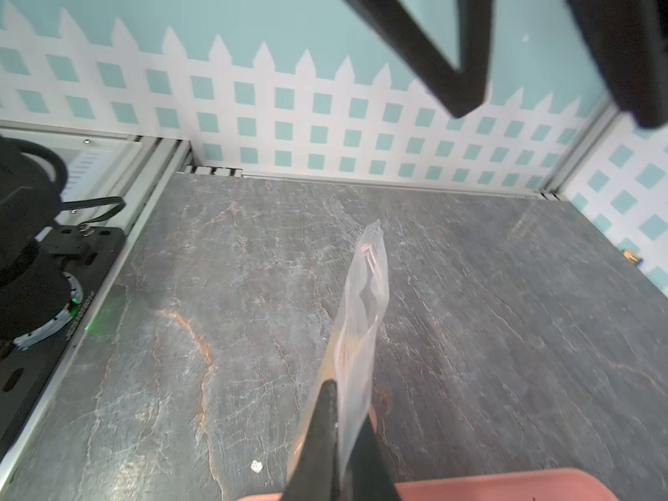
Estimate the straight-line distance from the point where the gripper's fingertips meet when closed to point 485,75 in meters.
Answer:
0.130

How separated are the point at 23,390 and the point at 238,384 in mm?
145

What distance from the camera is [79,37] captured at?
36.7 cm

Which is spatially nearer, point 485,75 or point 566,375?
point 485,75

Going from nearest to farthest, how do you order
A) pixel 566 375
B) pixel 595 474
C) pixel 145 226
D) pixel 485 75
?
pixel 485 75, pixel 595 474, pixel 566 375, pixel 145 226

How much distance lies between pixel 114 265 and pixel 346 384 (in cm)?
31.5

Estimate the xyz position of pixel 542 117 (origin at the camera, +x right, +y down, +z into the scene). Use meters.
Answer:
(0.381, -0.226, 0.495)

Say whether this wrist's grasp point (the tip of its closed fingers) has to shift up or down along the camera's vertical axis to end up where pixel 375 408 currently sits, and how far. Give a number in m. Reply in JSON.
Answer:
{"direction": "down", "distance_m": 0.078}

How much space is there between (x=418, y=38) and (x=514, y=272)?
1.191 ft

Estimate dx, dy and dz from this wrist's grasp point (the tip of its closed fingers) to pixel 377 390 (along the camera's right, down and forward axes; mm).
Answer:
(36, 68, 157)

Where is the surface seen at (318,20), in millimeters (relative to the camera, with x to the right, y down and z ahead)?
(-20, -291, 374)

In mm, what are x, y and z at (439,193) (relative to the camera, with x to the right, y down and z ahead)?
(183, -92, 479)

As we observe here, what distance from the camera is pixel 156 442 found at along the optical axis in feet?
0.687

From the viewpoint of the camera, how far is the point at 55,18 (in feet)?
1.158

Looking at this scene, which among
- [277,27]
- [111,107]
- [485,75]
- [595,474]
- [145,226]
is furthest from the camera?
[111,107]

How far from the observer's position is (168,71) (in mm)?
401

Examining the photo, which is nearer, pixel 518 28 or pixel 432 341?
pixel 432 341

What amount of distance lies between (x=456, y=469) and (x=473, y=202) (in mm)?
377

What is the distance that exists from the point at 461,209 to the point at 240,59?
0.398 m

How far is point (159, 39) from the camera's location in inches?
14.74

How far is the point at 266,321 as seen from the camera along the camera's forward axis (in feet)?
0.926

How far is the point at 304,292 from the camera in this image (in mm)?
311

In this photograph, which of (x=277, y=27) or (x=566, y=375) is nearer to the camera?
(x=566, y=375)

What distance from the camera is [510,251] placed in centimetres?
40.5

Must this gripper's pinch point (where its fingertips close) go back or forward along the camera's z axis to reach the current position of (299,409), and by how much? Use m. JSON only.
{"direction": "forward", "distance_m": 0.139}

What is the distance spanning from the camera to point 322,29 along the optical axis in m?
0.381

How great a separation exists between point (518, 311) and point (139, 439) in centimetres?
38.7
